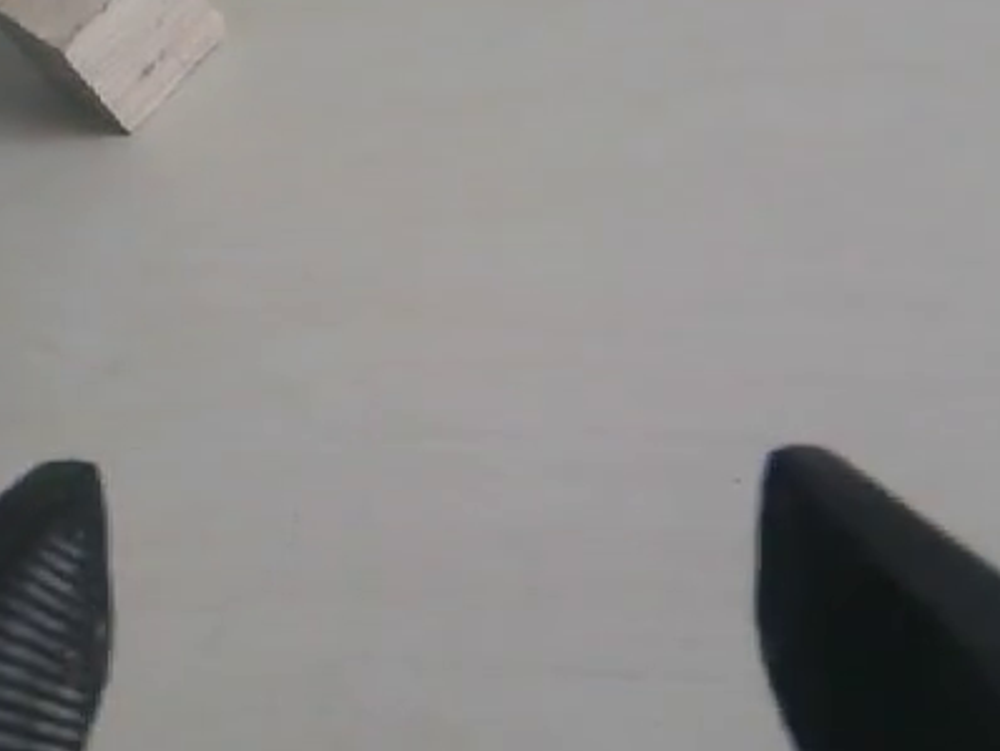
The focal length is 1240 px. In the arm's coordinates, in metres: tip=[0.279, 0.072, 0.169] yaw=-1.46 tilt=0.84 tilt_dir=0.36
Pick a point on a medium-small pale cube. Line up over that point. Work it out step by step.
Medium-small pale cube: pixel (101, 8)
Spot straight below the gripper: (622, 700)
Error right in the picture ≈ -0.141 m
Error up in the picture ≈ 0.191 m
Picture right, in the arm's axes = (cos(yaw), sin(yaw)) = (cos(-1.46), sin(-1.46)) = (0.111, -0.994)
Picture up, in the arm's axes = (-sin(yaw), cos(yaw)) = (0.994, 0.111)
Move = error right × picture right + error up × picture up = -0.141 × (0.111, -0.994) + 0.191 × (0.994, 0.111) = (0.174, 0.161) m
Target = tip + move = (0.279, 0.072) + (0.174, 0.161) = (0.453, 0.233) m
Length of the move = √(0.174² + 0.161²) = 0.237 m
Lined up before moving (within 0.02 m)? 0.237 ≥ 0.02, so no
